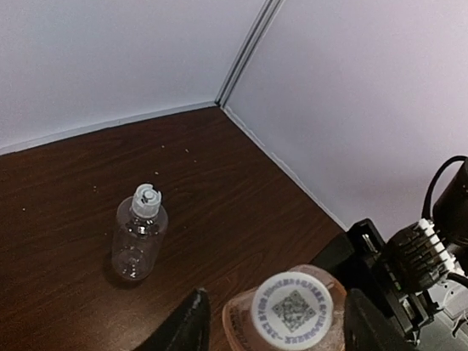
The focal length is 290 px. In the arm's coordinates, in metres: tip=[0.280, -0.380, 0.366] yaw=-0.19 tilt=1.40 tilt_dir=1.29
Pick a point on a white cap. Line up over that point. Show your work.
White cap: at (292, 304)
Where the gripper would land: (277, 303)
Offset right in the image ≈ 0.002 m
Offset up in the image ≈ -0.003 m
Image right, in the arm's axes = (cos(yaw), sin(yaw)) = (cos(-0.19), sin(-0.19)) = (0.982, -0.189)
Image up, in the arm's axes = (-sin(yaw), cos(yaw)) = (0.189, 0.982)
Move = offset right × image right + offset up × image up = 0.002 × (0.982, -0.189) + (-0.003) × (0.189, 0.982) = (0.001, -0.003) m
Target = tip + move = (0.280, -0.380) + (0.001, -0.003) = (0.281, -0.383) m
Distance to move = √(0.001² + (-0.003)²) = 0.003 m
Lined up before the move (within 0.02 m)? 0.003 < 0.02, so yes
